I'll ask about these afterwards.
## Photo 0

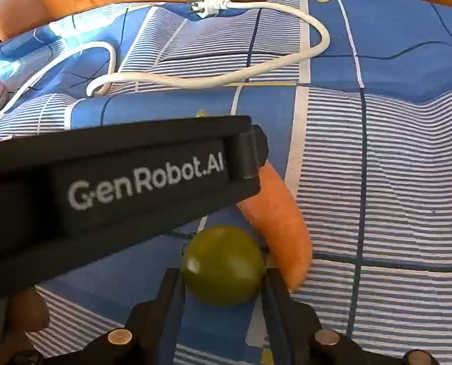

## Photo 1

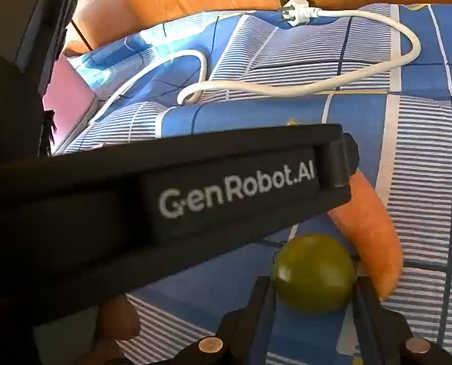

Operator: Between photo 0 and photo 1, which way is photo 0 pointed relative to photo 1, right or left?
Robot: right
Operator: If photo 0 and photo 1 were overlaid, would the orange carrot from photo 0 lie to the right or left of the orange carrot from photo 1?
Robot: left
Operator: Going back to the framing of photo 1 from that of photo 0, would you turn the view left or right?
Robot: left
